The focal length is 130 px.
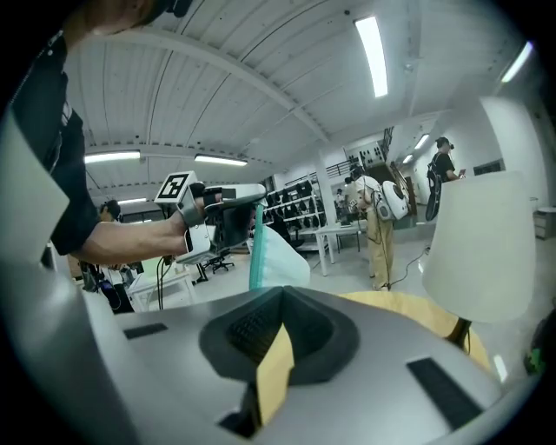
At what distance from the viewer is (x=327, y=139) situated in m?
2.847

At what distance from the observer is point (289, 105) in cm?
161.3

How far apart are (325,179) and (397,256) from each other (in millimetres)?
2370

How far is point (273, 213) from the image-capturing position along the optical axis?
3.754m

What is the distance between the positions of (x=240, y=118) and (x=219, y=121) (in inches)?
14.46

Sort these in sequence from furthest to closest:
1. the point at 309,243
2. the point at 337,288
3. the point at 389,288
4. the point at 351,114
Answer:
the point at 309,243
the point at 351,114
the point at 337,288
the point at 389,288

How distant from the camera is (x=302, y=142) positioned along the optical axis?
125.48 inches

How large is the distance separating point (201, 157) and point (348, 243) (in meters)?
3.972

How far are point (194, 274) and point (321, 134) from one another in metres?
4.999

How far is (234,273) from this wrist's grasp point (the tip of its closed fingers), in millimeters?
3495

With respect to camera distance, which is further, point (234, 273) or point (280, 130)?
point (234, 273)

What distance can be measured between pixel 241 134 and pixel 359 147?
30.016 feet

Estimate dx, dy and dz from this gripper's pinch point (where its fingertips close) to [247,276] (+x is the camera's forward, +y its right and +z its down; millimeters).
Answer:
(2653, -780, 1208)

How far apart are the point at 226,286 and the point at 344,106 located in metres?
4.293

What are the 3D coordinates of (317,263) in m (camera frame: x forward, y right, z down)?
(2.620, 0.738, 0.902)

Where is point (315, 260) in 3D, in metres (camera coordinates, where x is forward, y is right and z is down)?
(2.836, 0.755, 0.893)

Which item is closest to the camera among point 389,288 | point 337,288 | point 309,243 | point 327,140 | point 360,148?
point 389,288

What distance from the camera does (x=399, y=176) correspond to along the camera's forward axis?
4238 millimetres

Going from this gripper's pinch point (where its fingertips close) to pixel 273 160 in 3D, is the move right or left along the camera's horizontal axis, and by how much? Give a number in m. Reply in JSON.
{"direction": "left", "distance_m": 0.277}

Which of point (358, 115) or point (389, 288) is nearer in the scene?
point (389, 288)

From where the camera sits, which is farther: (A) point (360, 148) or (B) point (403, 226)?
(A) point (360, 148)

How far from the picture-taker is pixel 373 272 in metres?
1.602

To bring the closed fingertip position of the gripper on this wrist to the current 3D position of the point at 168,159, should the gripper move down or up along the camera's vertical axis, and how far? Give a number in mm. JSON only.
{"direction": "up", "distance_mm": 1445}

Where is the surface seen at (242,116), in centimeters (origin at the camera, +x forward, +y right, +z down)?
(189.2, -68.9, -181.6)

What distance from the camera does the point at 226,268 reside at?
11.091 feet

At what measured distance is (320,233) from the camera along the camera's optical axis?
6.474ft

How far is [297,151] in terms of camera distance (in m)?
3.539
